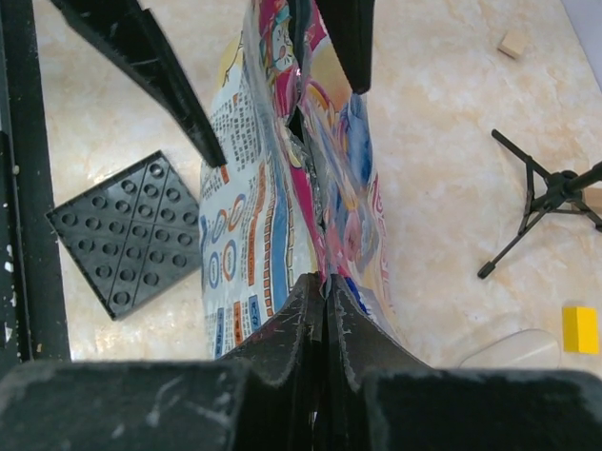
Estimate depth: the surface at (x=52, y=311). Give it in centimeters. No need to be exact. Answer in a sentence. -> The surface at (x=52, y=311) appears at a camera distance of 42 centimeters.
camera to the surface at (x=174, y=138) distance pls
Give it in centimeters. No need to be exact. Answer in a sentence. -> In camera coordinates, the surface at (x=174, y=138) has a depth of 47 centimeters.
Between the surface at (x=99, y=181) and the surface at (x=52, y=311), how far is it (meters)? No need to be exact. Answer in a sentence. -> The vector from the surface at (x=52, y=311) to the surface at (x=99, y=181) has a length of 0.14 meters.
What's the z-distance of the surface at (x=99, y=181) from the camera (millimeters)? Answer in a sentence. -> The camera sees the surface at (x=99, y=181) at a depth of 449 millimeters.
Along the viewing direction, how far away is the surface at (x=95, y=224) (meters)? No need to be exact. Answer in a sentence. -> In this image, the depth of the surface at (x=95, y=224) is roughly 0.43 meters.
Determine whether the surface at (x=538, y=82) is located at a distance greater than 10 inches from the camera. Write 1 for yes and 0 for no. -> 1
